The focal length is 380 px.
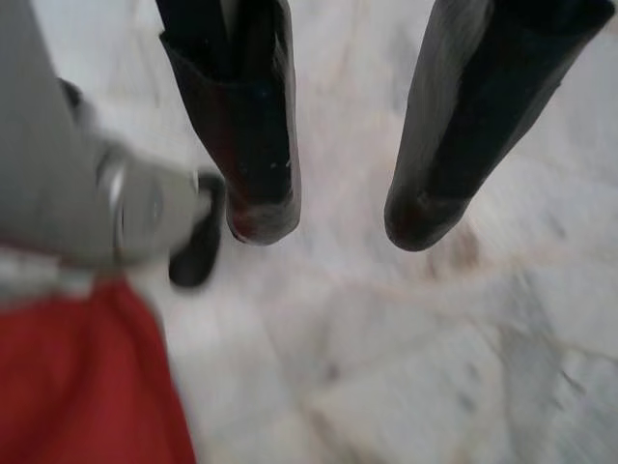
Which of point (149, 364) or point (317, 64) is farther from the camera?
point (317, 64)

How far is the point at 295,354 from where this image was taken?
594 mm

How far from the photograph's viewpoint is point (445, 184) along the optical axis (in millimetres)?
69

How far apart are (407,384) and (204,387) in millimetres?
316

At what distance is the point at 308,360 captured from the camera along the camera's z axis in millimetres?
595

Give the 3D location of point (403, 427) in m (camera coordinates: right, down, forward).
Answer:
(0.143, 0.298, 0.595)

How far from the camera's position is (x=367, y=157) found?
64.7 cm

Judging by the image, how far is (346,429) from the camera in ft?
1.924

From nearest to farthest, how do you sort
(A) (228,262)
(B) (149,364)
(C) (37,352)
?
(C) (37,352) → (B) (149,364) → (A) (228,262)

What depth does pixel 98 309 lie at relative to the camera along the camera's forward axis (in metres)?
0.495

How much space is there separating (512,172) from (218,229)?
0.515m

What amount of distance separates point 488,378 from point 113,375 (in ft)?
1.826

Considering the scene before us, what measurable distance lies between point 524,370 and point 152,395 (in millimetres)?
577

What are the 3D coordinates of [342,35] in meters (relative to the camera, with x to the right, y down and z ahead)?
(0.054, -0.362, 0.675)

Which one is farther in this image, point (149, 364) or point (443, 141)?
point (149, 364)

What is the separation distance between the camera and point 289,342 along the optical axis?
596 mm

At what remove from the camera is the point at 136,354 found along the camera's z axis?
1.651 ft

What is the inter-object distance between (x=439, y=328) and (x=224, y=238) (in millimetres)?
378

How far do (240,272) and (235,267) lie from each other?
12mm

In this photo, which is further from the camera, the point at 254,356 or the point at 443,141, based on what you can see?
the point at 254,356

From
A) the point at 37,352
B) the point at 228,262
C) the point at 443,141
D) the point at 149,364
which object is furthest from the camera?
the point at 228,262

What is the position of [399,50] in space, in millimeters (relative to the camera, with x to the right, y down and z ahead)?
(158, -337, 680)

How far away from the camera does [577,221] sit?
0.668 metres
